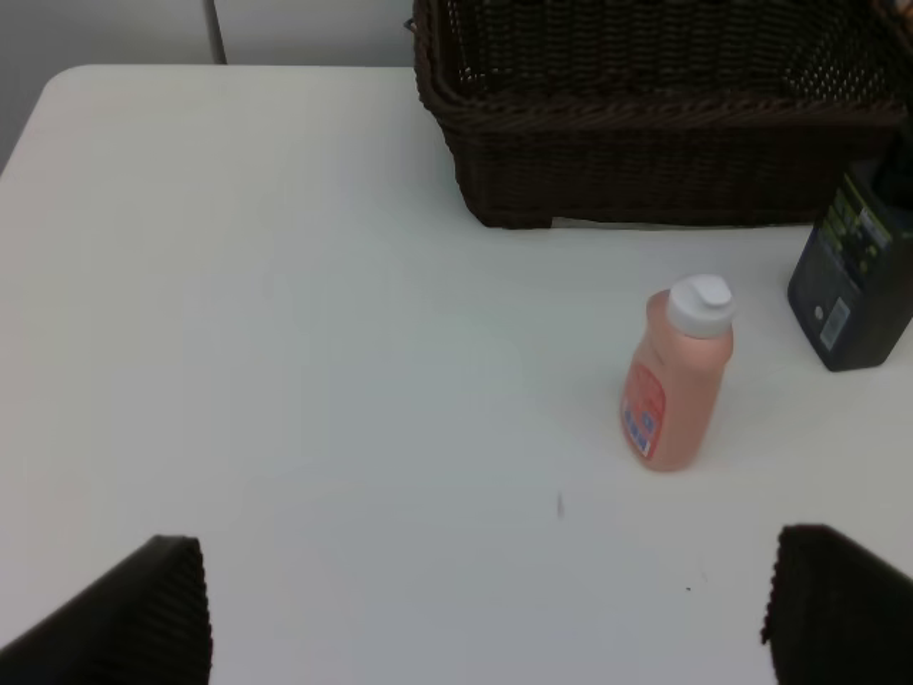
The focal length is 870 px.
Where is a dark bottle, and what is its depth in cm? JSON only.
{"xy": [850, 284], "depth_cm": 45.1}
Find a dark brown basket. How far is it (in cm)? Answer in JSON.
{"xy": [705, 113], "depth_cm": 46.7}
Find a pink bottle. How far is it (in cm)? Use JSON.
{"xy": [682, 353], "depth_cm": 37.9}
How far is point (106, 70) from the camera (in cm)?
66.9
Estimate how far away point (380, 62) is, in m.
0.722
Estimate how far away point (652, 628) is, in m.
0.388
